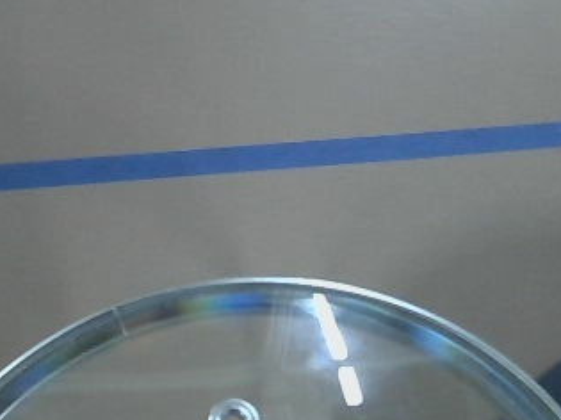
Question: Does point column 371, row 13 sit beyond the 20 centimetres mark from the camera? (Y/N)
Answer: Y

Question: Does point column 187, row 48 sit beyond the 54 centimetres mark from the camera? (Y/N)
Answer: N

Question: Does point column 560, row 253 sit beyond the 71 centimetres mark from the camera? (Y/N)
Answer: N

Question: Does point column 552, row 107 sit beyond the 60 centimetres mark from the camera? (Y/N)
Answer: N

